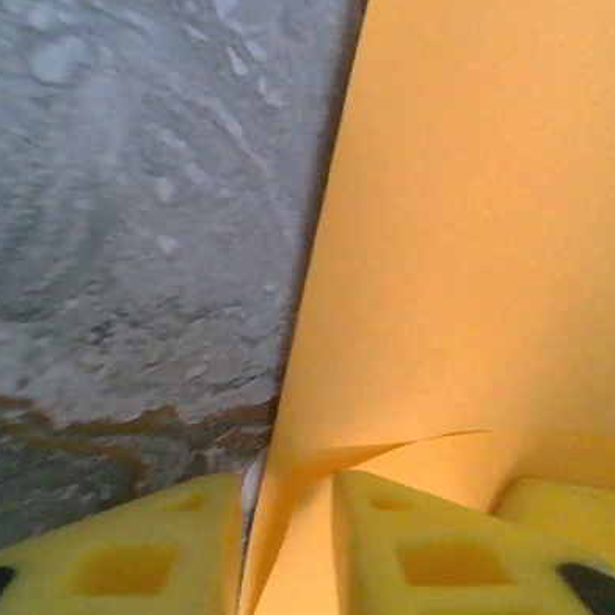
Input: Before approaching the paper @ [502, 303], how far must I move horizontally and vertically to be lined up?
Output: Right: 4.1 cm and up: 1.7 cm.
